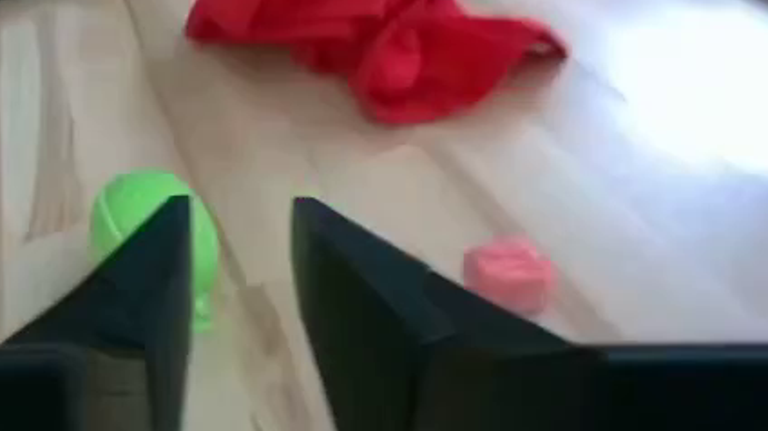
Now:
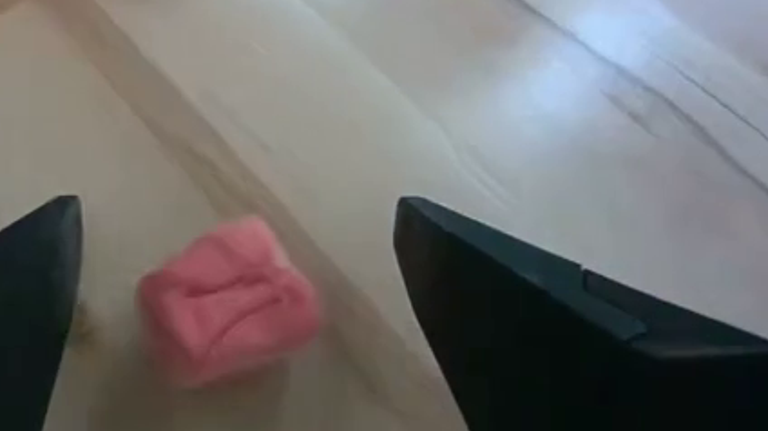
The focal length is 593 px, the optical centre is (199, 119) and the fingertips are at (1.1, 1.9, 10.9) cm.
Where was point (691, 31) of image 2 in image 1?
out of view
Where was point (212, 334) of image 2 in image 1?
[500, 271]
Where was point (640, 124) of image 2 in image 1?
out of view
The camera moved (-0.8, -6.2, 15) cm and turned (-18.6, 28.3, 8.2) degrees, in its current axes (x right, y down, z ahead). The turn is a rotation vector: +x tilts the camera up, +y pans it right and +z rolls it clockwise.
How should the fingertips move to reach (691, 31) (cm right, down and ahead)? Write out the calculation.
In image 1: out of view, so can't triangulate
Estimated depth ≈ 16.5 cm
Right of the camera ≈ 13.9 cm
Down from the camera ≈ -2.5 cm
From the fingertips = (right, down, depth) - fingertips = (13.9, -2.5, 16.5) - (1.1, 1.9, 10.9) = (12.8, -4.4, 5.6) cm
Between the fingers? no
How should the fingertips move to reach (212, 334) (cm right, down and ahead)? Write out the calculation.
In image 1: (500, 271)
Lens distortion: small
Corrected for the turn = (500, 271) rotated by (18.6, -28.3, -8.2) degrees = (184, 47)
Shift in y = 47 - 334 = -287 px
Pixels from centre = 47 - 119 = -72 px
Depth = (focal length · move down - pixels from centre · move ahead) / shift = (593 · (-6.2) - (-72) · 15) / (-287) = (-3676.6 - (-1080)) / (-287) = -2596.6 / (-287) = 9.0 cm
Right of the camera = (x - centre x) · depth / focal length = (212 - 199) · 9.0 / 593 = 0.2 cm
Down from the camera = (y - centre y) · depth / focal length = (334 - 119) · 9.0 / 593 = 3.3 cm
From the fingertips = (right, down, depth) - fingertips = (0.2, 3.3, 9.0) - (1.1, 1.9, 10.9) = (-0.9, 1.4, -1.9) cm
Between the fingers? yes
